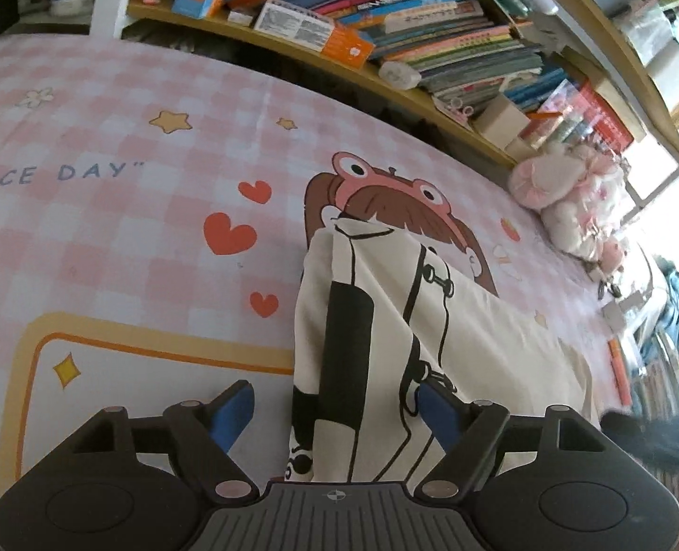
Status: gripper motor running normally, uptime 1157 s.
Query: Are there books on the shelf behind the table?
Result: Yes, there is a stack of books on the shelf.
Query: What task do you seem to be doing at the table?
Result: I seem to be handling or folding a cream cloth item with black markings on the table.
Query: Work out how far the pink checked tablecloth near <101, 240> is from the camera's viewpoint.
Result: Around 6.4 in.
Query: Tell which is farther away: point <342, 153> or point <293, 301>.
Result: Point <342, 153>.
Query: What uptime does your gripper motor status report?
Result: The status reports an uptime of 1157 s.
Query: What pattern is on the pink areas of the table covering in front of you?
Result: A pink and white check
